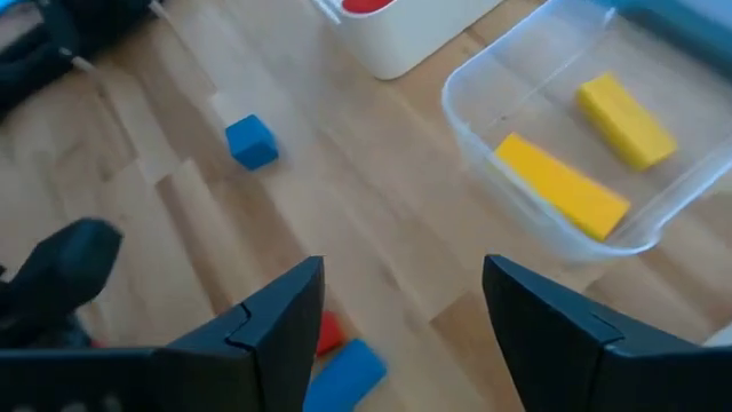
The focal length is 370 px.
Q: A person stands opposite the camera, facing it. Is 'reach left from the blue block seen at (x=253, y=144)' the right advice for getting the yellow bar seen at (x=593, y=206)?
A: Yes.
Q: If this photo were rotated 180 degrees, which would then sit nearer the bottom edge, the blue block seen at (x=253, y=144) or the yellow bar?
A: The blue block.
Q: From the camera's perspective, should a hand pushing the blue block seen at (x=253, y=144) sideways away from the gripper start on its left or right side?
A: Right.
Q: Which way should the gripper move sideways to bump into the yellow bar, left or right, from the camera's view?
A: Right.
